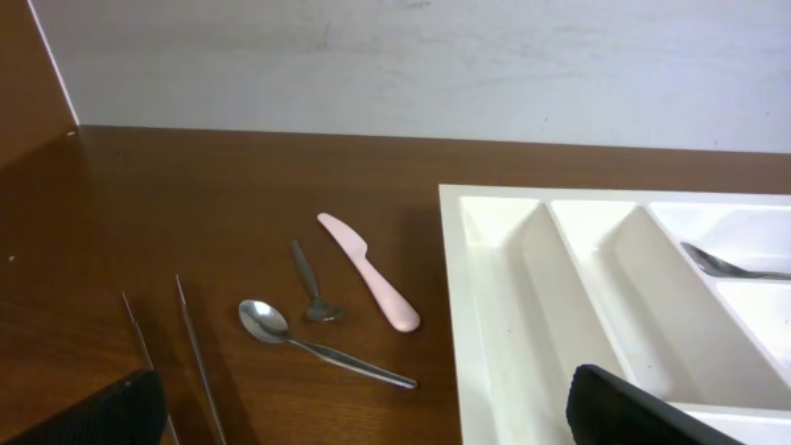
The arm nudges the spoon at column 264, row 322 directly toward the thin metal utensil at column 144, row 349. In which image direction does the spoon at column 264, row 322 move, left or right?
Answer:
left
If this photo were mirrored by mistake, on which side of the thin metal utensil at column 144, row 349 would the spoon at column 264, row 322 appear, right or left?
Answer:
left
